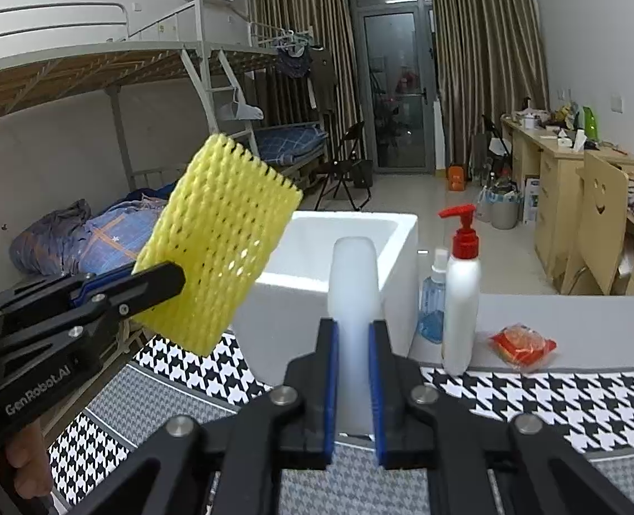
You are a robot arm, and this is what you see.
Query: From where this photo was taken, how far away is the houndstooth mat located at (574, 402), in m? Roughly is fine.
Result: Maybe 0.28 m.
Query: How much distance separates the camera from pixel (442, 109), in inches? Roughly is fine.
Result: Roughly 127 in.
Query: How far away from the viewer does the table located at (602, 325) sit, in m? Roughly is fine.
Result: Estimated at 0.36 m.
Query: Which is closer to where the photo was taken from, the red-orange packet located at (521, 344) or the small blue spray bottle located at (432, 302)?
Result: The red-orange packet is the nearer one.
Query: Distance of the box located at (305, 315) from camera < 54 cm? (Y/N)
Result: Y
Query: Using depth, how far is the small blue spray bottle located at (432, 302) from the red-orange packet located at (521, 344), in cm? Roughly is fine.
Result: About 13 cm.
